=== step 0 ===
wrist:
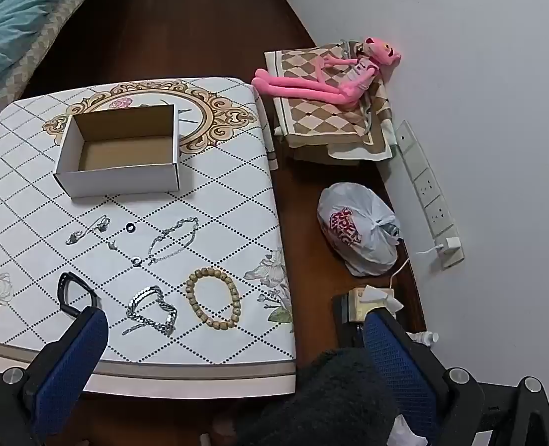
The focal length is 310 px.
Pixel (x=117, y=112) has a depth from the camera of 41.4 cm.
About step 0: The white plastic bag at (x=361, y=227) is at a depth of 79.8 cm.
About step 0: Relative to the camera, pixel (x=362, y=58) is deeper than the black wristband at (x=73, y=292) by 51.6 cm.
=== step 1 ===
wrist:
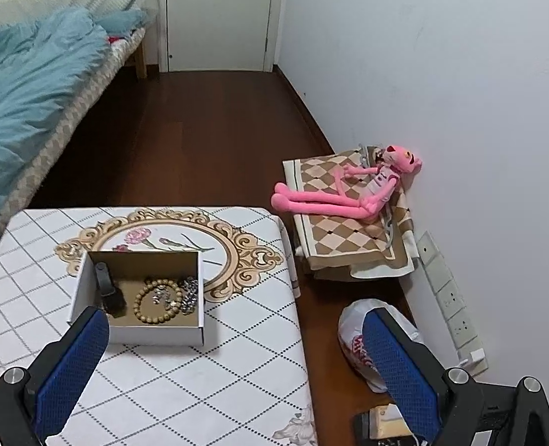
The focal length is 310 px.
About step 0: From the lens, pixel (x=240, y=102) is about 55.3 cm away.
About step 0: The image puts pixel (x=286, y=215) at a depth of 97.4 cm.
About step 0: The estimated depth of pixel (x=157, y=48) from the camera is 126.9 cm.
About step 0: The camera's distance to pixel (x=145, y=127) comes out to 45.8 cm.
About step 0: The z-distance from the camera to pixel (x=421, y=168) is 81.1 cm.
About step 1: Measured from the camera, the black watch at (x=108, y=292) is 38.2 cm away.
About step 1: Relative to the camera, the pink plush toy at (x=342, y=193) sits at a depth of 102.7 cm.
